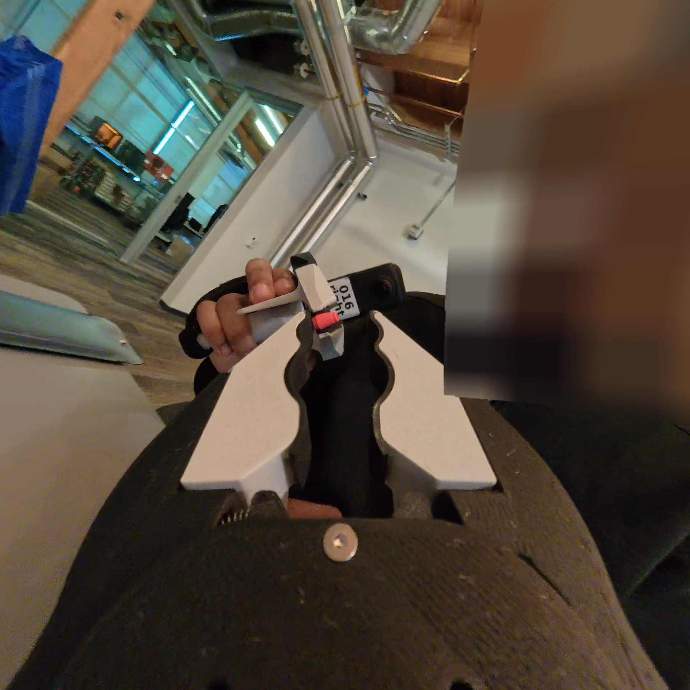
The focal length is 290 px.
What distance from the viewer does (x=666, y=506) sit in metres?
0.23

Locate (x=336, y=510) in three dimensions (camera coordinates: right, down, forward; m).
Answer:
(-0.008, 0.154, 0.268)

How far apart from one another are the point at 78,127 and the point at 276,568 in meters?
6.12

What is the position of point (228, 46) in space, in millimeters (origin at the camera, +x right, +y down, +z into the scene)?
(-1316, -3372, 3267)

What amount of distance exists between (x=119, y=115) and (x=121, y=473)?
6155 mm

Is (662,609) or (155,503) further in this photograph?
(662,609)

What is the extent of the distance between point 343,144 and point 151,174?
3.27 meters

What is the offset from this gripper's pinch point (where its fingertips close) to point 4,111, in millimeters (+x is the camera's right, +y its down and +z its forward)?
(-1391, -938, 1030)

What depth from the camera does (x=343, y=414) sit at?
13.01 inches

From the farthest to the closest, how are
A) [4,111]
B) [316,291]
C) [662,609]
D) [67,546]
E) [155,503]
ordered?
[4,111] > [662,609] > [67,546] > [316,291] > [155,503]

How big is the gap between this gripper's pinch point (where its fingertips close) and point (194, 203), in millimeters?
4909

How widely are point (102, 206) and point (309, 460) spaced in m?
6.27

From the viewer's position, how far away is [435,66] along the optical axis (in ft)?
7.37

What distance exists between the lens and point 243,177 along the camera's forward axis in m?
4.42

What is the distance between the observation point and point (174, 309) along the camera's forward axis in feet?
9.91

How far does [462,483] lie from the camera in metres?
0.06

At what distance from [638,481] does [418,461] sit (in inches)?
11.83

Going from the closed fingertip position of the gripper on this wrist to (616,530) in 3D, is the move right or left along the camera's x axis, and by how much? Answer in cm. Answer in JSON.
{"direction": "right", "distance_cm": 21.6}

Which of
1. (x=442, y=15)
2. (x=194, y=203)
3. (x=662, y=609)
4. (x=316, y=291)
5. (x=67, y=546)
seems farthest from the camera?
(x=194, y=203)

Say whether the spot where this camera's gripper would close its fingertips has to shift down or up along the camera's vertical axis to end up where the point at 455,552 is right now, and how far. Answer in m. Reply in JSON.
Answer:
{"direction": "down", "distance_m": 0.049}

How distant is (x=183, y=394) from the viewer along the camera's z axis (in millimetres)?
1767

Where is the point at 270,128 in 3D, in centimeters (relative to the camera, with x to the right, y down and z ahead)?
(-94.3, -273.0, 364.4)

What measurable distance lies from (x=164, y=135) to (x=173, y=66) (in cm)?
93.2

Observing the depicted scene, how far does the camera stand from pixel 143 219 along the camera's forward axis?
4533mm

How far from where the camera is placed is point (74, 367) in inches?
12.20

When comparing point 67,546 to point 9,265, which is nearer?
point 67,546

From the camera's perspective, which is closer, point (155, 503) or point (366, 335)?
point (155, 503)
